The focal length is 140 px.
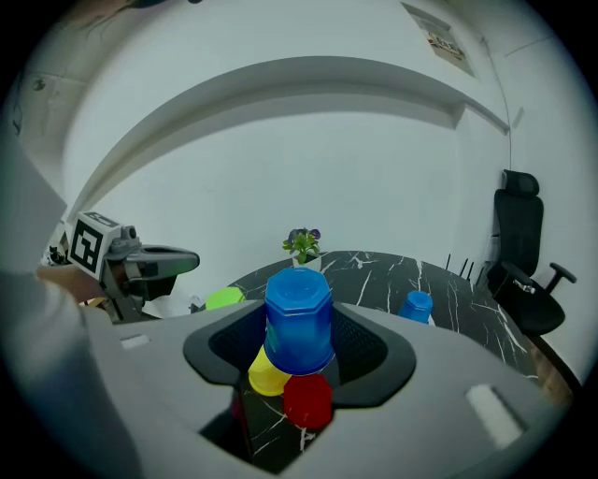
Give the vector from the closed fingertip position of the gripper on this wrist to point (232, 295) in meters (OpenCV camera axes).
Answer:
(-0.076, 0.022, 0.050)

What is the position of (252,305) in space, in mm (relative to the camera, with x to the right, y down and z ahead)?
(-35, 53, 95)

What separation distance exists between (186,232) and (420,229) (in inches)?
49.17

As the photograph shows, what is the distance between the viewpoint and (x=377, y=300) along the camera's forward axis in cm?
29.9

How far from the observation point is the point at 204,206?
1.971 ft

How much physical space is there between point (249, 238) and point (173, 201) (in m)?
0.48

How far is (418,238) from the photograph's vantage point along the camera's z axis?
622 mm

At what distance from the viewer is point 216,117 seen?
1.565 ft

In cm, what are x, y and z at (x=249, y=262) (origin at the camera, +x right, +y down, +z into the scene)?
(-25.3, 14.2, 67.5)

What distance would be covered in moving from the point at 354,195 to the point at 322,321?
22.57 inches

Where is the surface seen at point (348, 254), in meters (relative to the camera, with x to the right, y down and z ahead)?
(0.205, 0.083, 0.562)

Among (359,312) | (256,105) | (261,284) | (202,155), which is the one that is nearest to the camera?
(359,312)

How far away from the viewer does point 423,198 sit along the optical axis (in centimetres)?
56.3

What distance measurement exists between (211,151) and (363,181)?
2.276ft

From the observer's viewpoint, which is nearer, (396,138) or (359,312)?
(359,312)

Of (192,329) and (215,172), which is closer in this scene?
(192,329)

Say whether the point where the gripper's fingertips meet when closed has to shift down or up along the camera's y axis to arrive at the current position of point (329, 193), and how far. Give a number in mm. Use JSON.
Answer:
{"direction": "up", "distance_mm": 226}

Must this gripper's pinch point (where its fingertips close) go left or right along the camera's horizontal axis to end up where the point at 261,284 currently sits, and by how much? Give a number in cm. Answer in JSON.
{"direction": "left", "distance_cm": 11.3}

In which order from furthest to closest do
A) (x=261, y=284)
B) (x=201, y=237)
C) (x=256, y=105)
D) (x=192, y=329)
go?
(x=201, y=237), (x=256, y=105), (x=261, y=284), (x=192, y=329)

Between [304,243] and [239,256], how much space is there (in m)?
0.42

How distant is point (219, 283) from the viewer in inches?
28.29

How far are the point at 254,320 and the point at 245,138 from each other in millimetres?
663

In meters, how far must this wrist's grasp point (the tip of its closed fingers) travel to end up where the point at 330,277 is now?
0.34

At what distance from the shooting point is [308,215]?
0.60 meters

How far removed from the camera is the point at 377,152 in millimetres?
517

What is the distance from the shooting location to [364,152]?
52.1 centimetres

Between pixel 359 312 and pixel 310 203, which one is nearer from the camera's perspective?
pixel 359 312
